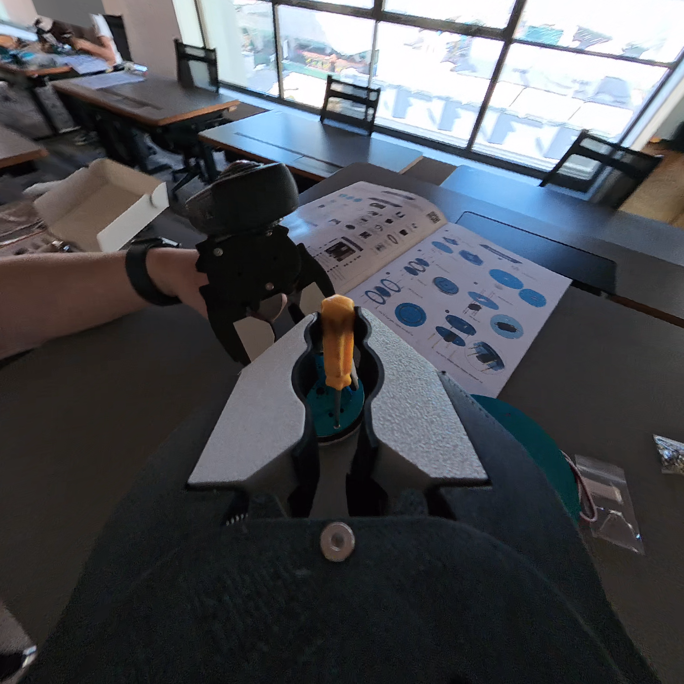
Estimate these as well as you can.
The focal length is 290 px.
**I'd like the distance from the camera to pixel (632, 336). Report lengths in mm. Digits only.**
363

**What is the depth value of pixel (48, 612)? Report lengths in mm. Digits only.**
178

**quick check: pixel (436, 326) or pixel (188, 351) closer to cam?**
pixel (188, 351)

